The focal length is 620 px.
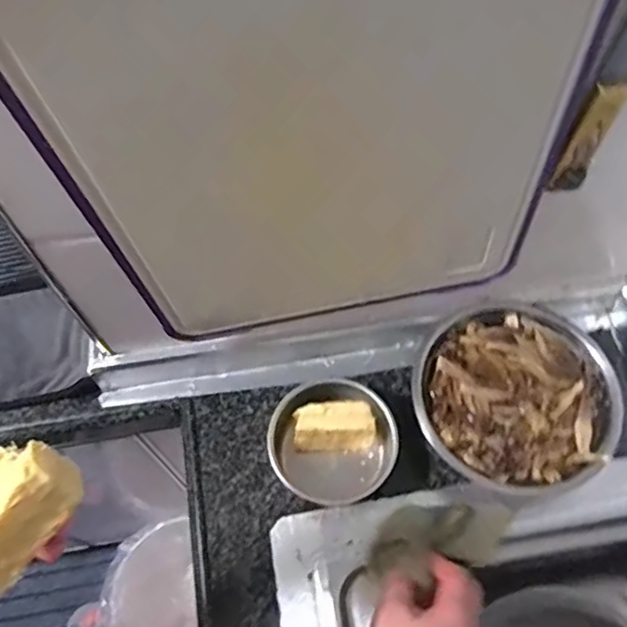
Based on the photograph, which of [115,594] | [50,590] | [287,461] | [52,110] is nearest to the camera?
[52,110]

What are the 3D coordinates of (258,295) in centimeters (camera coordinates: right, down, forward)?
(-5.0, -1.7, 56.4)

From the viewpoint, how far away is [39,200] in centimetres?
55.0

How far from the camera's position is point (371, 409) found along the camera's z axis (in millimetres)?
575

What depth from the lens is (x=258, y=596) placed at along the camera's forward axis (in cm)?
54.1

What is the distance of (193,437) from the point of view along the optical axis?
1.994 ft

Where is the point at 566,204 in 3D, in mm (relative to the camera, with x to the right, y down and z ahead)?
(212, -91, 518)

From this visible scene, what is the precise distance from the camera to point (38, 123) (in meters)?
0.34

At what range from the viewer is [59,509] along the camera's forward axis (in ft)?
0.86

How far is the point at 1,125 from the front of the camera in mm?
462

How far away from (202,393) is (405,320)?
0.22 metres

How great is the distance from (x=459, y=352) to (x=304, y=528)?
22.2cm

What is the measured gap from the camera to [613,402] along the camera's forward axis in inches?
22.35

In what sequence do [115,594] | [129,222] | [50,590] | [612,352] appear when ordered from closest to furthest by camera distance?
[129,222] → [612,352] → [115,594] → [50,590]

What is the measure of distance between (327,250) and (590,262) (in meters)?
0.25

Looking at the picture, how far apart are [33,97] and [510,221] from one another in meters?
0.34

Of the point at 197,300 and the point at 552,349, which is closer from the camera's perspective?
the point at 197,300

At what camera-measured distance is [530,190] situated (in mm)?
439

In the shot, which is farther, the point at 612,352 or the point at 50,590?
the point at 50,590

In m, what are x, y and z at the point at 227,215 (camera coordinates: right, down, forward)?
(-0.069, -0.079, 0.499)

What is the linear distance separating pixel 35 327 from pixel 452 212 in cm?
46.1

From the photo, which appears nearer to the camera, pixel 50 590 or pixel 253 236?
pixel 253 236

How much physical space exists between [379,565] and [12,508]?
356mm
